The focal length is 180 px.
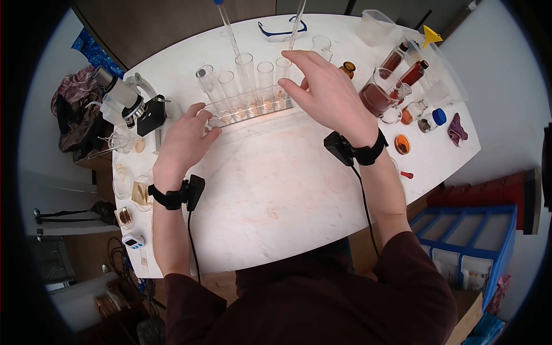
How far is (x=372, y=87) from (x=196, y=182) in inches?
17.69

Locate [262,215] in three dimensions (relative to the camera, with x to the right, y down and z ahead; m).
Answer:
(-0.056, 0.108, 0.383)

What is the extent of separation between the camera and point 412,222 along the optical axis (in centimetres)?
115.8

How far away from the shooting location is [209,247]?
361 mm

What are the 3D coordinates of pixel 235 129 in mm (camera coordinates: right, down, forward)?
(-127, -93, 413)

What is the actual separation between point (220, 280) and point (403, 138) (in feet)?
4.50

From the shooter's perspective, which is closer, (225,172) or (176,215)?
(176,215)

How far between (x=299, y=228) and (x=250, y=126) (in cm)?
26.9

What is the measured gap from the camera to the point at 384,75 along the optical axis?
18.54 inches

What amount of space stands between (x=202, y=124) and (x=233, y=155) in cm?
11.4

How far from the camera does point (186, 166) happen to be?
0.852 feet

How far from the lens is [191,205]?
1.002ft

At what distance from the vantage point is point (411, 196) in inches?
16.49

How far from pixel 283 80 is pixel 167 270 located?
1.411ft

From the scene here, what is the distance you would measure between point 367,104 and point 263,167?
11.90 inches

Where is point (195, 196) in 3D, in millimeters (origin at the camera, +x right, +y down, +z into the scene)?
(-177, 54, 305)

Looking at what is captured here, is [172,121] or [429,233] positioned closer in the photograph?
[172,121]

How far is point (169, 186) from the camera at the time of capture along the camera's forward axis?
0.787ft

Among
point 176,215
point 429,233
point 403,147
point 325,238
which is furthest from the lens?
point 429,233

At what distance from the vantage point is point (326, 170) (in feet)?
1.35

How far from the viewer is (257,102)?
1.273 feet

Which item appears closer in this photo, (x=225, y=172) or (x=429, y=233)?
(x=225, y=172)

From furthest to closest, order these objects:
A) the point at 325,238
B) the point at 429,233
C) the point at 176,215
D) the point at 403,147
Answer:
the point at 429,233, the point at 403,147, the point at 325,238, the point at 176,215
